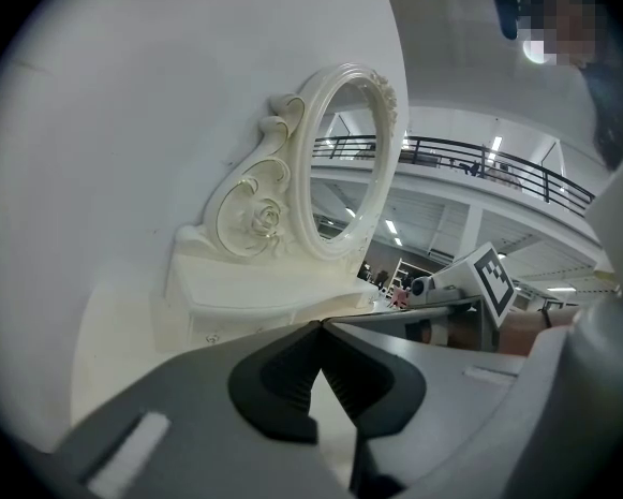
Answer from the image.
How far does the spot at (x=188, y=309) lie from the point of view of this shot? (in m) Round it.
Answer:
0.13 meters
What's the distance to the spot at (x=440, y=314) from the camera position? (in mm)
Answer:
100 millimeters
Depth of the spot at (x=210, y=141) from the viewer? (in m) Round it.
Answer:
0.20 meters
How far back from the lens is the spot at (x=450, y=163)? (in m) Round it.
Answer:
2.27 meters
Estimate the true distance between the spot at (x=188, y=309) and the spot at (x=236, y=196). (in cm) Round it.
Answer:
18 centimeters
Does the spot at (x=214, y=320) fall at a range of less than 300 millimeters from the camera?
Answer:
yes
